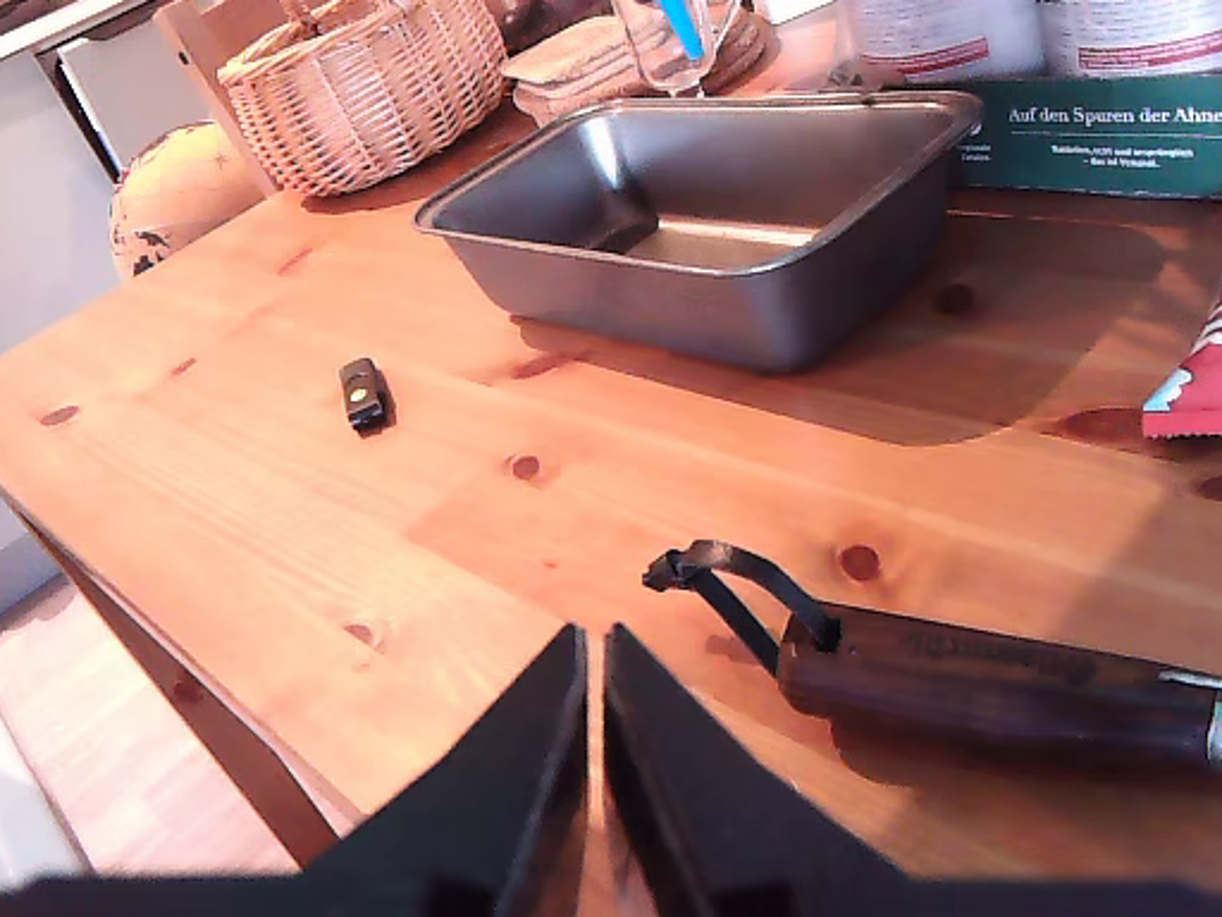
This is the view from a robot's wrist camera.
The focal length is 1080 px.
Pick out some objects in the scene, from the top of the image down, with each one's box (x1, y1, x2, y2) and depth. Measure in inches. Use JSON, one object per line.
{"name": "folded beige cloth", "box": [513, 12, 769, 127], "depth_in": 31.0}
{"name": "metal loaf pan", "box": [415, 91, 981, 373], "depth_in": 22.4}

